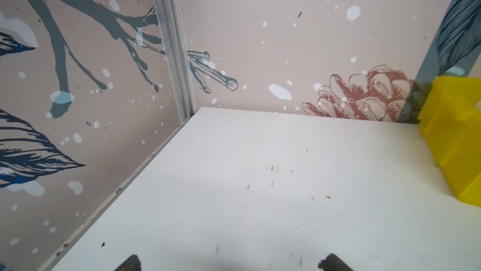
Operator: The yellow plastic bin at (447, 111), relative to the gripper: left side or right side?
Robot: The answer is right.
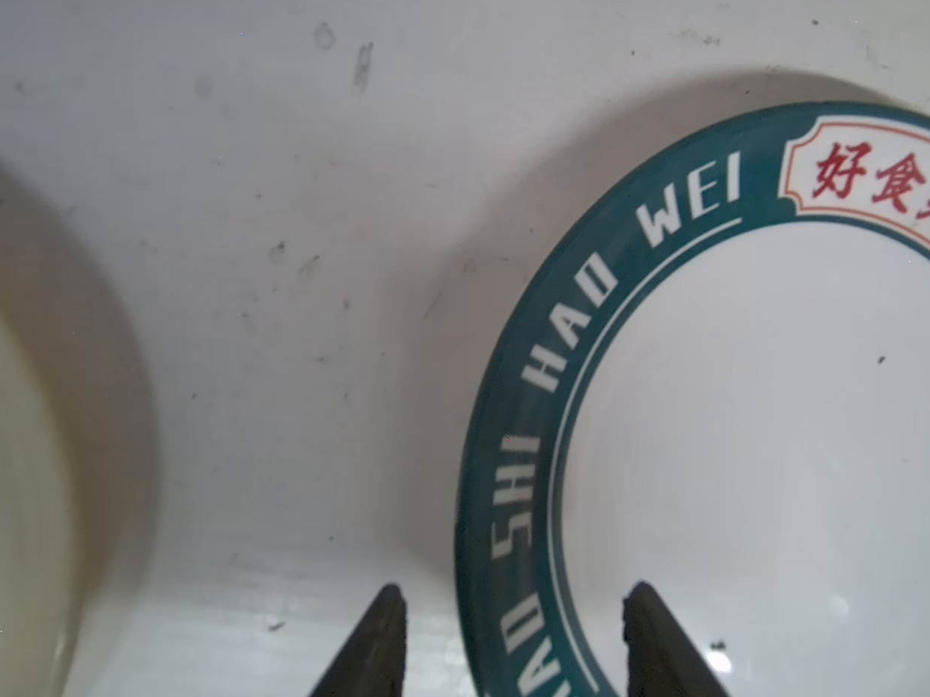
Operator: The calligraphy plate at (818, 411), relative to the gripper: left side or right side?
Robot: The answer is right.
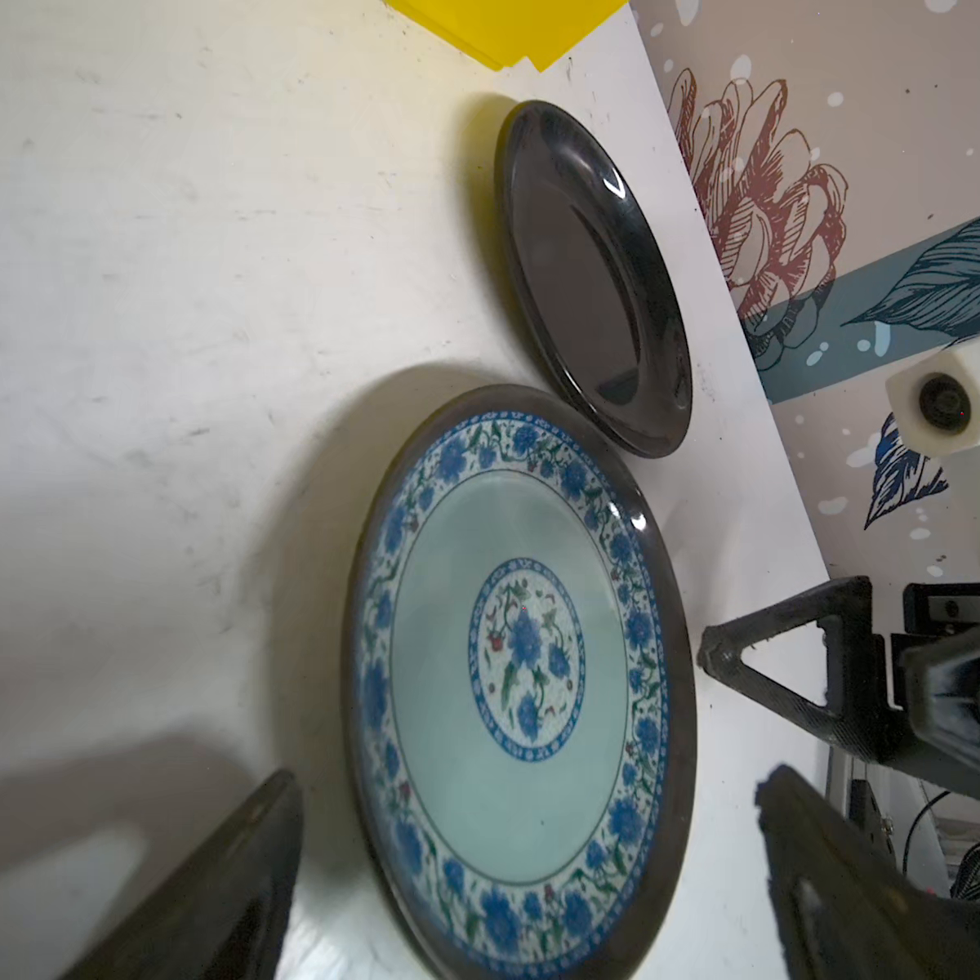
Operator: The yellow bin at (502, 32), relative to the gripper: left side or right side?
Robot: The answer is left.
